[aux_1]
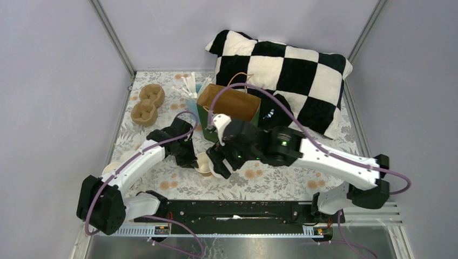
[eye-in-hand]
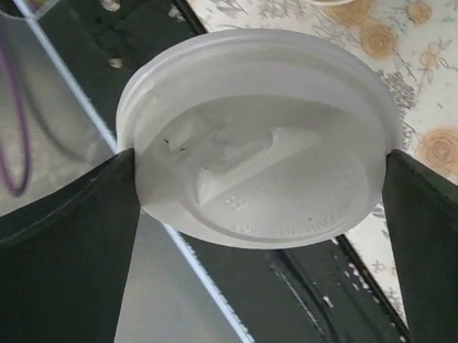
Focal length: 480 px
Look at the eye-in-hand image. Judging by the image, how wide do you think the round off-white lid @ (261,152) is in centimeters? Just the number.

8.4

